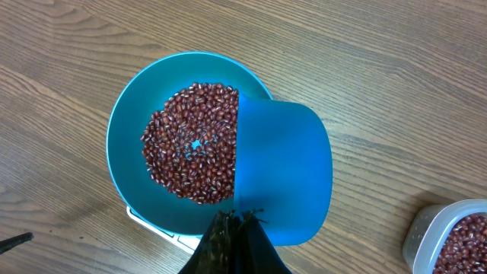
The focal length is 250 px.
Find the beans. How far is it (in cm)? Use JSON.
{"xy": [190, 152], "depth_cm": 28.1}
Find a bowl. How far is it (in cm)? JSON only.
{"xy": [125, 152], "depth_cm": 24.5}
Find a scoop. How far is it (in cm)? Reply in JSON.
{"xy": [285, 171], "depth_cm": 10.5}
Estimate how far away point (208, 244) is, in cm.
6.7
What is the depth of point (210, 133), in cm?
27.7
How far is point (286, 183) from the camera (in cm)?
10.4
